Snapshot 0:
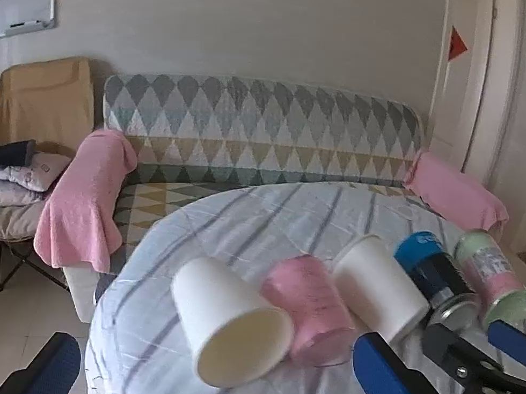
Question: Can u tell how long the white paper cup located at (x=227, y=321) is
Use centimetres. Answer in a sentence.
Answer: That's around 9.3 cm.

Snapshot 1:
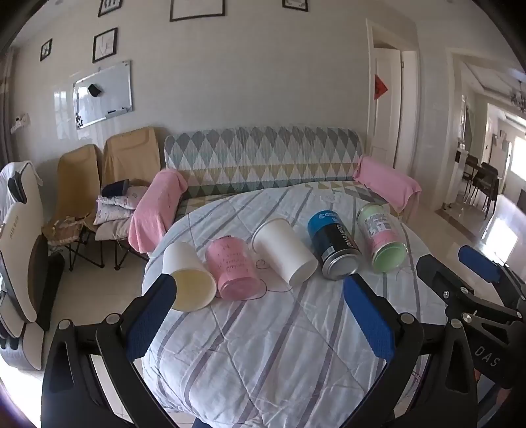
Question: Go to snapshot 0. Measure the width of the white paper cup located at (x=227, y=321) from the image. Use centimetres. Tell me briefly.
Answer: Something like 6.1 cm.

